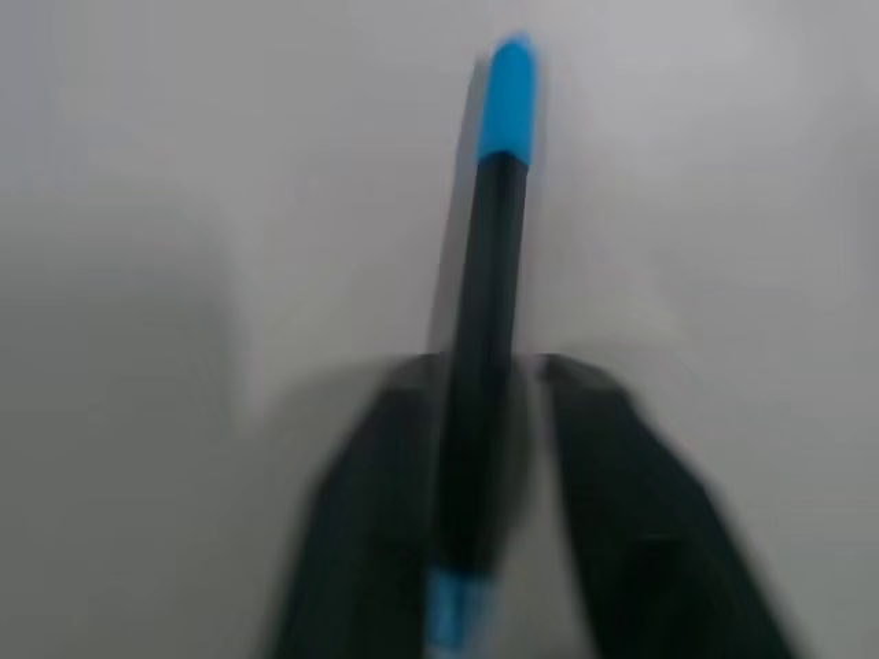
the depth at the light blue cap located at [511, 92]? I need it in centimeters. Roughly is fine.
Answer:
11 cm.
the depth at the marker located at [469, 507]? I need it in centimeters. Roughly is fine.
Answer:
9 cm.
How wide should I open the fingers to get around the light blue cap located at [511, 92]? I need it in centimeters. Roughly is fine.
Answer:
1 cm.
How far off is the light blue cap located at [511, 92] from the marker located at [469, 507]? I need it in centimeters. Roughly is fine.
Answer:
8 cm.
